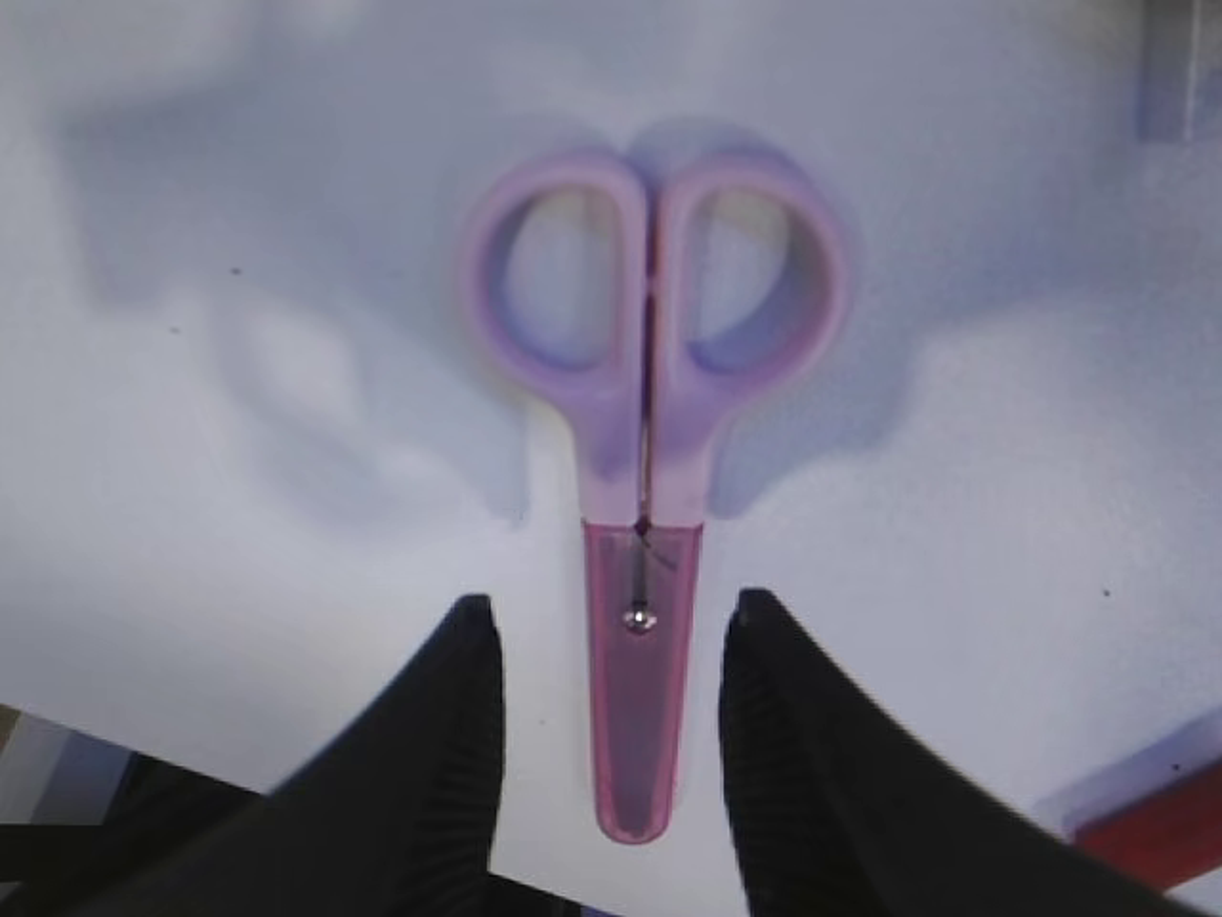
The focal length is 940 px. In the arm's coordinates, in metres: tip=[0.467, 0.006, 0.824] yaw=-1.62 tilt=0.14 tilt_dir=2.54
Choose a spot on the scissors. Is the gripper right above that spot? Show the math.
Scissors: at (646, 411)
Going straight down, the gripper lands at: (614, 503)
Error right in the picture: about 0.004 m
Error up in the picture: about 0.013 m
Picture right, in the arm's axes = (cos(yaw), sin(yaw)) = (cos(-1.62), sin(-1.62)) = (-0.049, -0.999)
Picture up, in the arm's axes = (-sin(yaw), cos(yaw)) = (0.999, -0.049)
Move = error right * picture right + error up * picture up = 0.004 * (-0.049, -0.999) + 0.013 * (0.999, -0.049) = (0.013, -0.005) m
New position = tip + move = (0.467, 0.006) + (0.013, -0.005) = (0.480, 0.001) m
Length of the move = sqrt(0.013^2 + (-0.005)^2) = 0.014 m
Lined up (within 0.02 m)? 0.014 < 0.02, so yes
